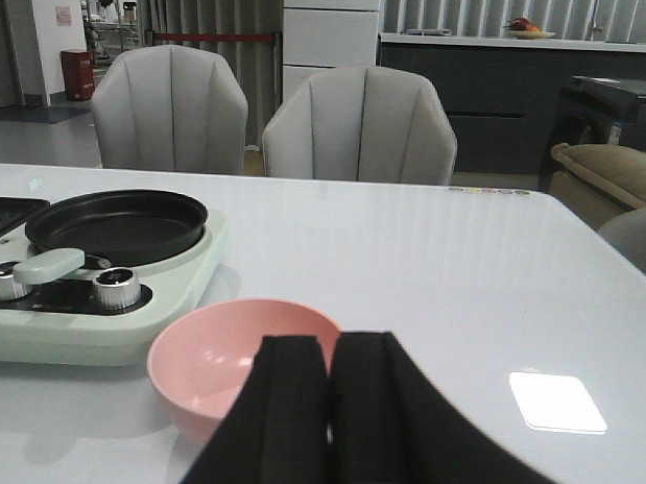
How far is the spot at pixel <208, 63> beyond the spot at pixel <176, 352> as seen from the camera? Answer in a sentence.
Subtracting the depth of the spot at pixel <176, 352> from that of the spot at pixel <208, 63> gives 1373 millimeters.

Estimate the camera's range to the spot at pixel <411, 162>. Answer in a sentence.
The depth at the spot at pixel <411, 162> is 1284 millimeters.

Camera distance of the spot at pixel <601, 101>? Answer in a sentence.
From the lens, the spot at pixel <601, 101> is about 1823 millimeters away.

Find out if the spot at pixel <602, 299> is farther than 940 millimeters from the camera
no

i need the depth for the spot at pixel <359, 470>
Answer in a sentence.
The spot at pixel <359, 470> is at a depth of 77 millimeters.

Calculate the distance from the spot at pixel <602, 299> to the spot at pixel <509, 333>. Answer in a sentence.
Between the spot at pixel <602, 299> and the spot at pixel <509, 333>, the distance is 140 millimeters.

Checking: how far is the spot at pixel <509, 333> from my camera right now? Answer in a sentence.
The distance from the camera to the spot at pixel <509, 333> is 485 millimeters.

how far is it the spot at pixel <176, 352> to the spot at pixel <601, 101>
Answer in a sentence.
The distance of the spot at pixel <176, 352> from the spot at pixel <601, 101> is about 1907 millimeters.

